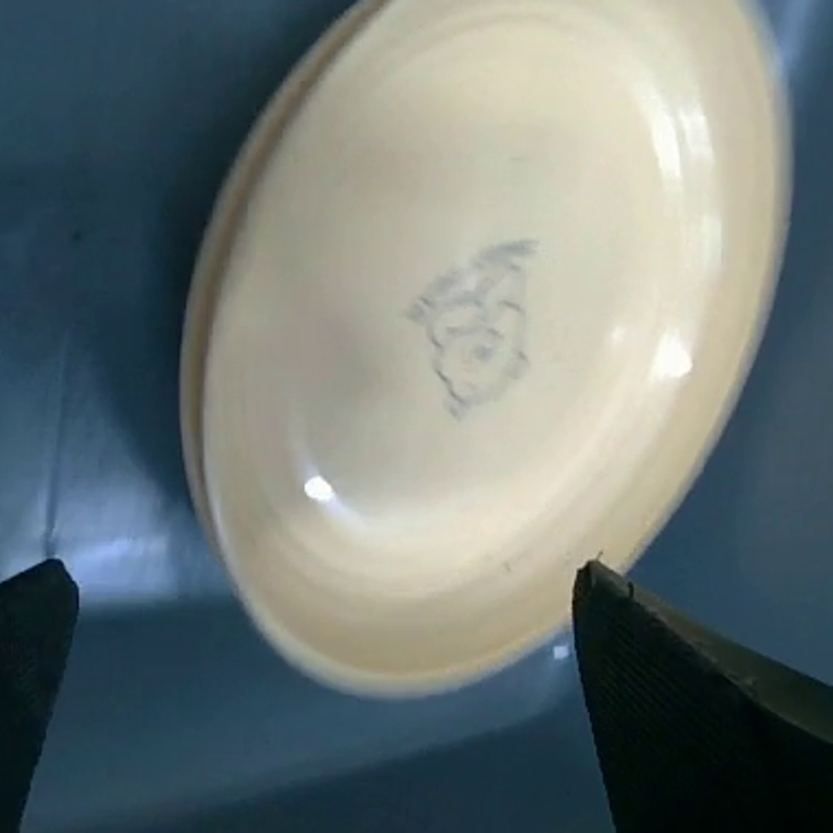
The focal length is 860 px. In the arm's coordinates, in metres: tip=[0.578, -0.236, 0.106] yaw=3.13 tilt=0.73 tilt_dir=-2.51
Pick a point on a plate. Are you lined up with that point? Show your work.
Plate: at (496, 314)
Where the gripper would land if it went straight down: (195, 470)
Error right in the picture ≈ 0.099 m
Error up in the picture ≈ 0.014 m
Picture right, in the arm's axes = (cos(yaw), sin(yaw)) = (cos(3.13), sin(3.13)) = (-1.000, 0.012)
Picture up, in the arm's axes = (-sin(yaw), cos(yaw)) = (-0.012, -1.000)
Move = error right × picture right + error up × picture up = 0.099 × (-1.000, 0.012) + 0.014 × (-0.012, -1.000) = (-0.099, -0.013) m
Goal = tip + move = (0.578, -0.236) + (-0.099, -0.013) = (0.479, -0.249) m
Distance to move = √((-0.099)² + (-0.013)²) = 0.100 m
Lined up (within 0.02 m)? 0.100 ≥ 0.02, so no
